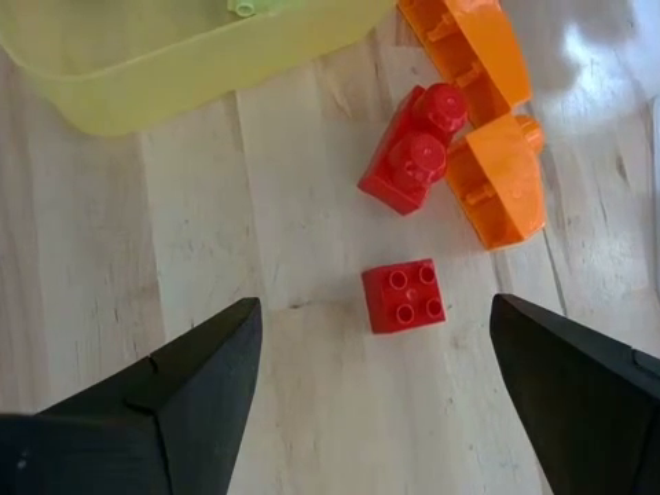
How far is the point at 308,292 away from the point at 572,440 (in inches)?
5.97

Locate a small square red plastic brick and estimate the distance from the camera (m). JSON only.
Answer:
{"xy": [403, 297], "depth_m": 0.212}

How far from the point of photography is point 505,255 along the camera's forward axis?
0.259 m

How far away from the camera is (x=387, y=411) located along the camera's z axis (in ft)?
0.716

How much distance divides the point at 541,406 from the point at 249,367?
0.193 feet

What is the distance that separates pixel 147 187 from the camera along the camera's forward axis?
20.3 cm

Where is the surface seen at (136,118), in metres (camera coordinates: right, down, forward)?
(-0.082, -0.055, 0.193)

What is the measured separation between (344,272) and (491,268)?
3.53 inches

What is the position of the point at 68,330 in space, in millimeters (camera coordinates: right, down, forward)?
(-105, 33, 183)

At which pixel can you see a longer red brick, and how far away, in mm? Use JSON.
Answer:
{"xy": [411, 168], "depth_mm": 211}

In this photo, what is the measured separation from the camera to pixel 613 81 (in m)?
0.318

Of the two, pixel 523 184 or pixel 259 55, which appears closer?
pixel 259 55

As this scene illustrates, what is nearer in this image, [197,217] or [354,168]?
[197,217]

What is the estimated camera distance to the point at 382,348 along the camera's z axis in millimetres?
224

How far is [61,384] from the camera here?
0.179 meters

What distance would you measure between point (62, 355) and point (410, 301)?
0.149 meters

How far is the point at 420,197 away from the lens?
225 millimetres

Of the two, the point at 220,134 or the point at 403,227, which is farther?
the point at 403,227

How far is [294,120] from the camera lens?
0.232 metres
